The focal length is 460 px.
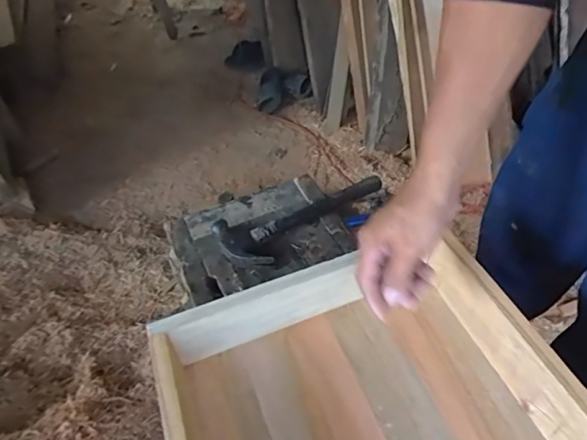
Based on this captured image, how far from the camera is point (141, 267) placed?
48.29 inches

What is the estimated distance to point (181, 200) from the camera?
1.49m

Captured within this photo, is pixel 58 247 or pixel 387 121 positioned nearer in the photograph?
pixel 58 247

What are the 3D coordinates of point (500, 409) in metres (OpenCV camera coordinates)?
(0.229, 0.209, 0.487)

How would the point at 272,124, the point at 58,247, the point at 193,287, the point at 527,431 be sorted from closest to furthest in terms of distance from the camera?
the point at 527,431, the point at 193,287, the point at 58,247, the point at 272,124

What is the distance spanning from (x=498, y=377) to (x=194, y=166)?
50.67 inches

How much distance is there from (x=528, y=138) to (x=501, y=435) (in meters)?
0.35

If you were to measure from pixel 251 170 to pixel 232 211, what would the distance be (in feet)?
2.58

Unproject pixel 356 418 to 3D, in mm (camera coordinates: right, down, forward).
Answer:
(69, 215, 491)

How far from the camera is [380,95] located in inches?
57.51

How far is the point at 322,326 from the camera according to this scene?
22.64 inches

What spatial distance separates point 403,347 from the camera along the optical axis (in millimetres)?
541

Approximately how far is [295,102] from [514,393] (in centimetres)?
147.8

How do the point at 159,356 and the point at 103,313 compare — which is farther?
the point at 103,313

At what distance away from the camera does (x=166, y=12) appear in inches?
103.80

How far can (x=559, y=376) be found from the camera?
1.360 ft

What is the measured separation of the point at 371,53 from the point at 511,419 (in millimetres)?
1169

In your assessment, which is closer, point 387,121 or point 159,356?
point 159,356

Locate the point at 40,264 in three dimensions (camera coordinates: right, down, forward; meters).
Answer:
(-0.670, 0.119, 1.289)

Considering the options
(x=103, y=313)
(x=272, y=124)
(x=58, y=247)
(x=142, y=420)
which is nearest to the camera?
(x=142, y=420)

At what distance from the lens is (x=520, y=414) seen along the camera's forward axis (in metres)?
0.48

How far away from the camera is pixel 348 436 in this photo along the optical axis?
47.9cm

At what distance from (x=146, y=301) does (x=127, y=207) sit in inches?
17.50
